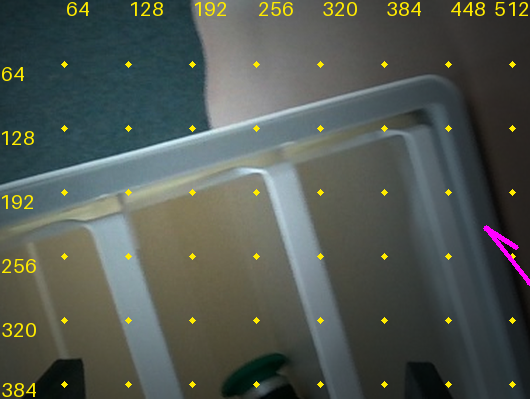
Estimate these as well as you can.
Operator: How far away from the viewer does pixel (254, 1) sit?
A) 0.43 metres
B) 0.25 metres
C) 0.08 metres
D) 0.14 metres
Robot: A
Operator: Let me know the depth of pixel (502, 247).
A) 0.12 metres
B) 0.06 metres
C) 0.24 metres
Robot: C
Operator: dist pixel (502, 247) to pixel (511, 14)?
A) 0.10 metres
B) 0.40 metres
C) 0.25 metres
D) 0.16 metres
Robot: A
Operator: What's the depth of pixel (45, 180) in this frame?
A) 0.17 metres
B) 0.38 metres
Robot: A
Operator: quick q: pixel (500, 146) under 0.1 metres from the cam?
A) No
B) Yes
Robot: A
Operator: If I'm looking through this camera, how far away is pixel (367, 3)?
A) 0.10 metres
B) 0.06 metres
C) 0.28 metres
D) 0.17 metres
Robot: C
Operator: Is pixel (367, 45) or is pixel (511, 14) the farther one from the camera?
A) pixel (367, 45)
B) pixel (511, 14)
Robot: A
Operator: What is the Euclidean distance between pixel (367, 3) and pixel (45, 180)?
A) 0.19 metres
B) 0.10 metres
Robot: A
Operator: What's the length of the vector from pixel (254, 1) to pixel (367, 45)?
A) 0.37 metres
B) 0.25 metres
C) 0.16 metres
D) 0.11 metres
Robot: C
